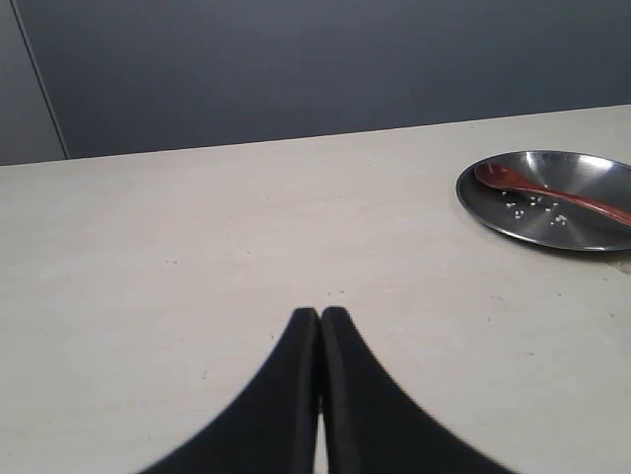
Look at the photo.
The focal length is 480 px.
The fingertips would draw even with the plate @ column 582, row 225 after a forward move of 0.34 metres.
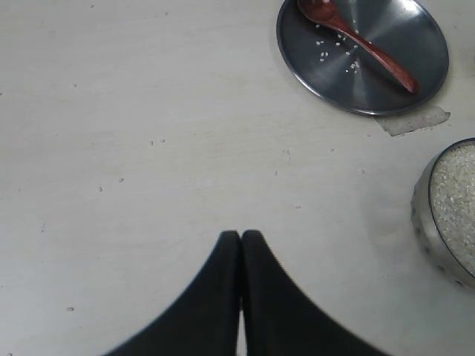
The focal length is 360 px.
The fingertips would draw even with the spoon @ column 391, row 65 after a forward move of 0.33 metres.
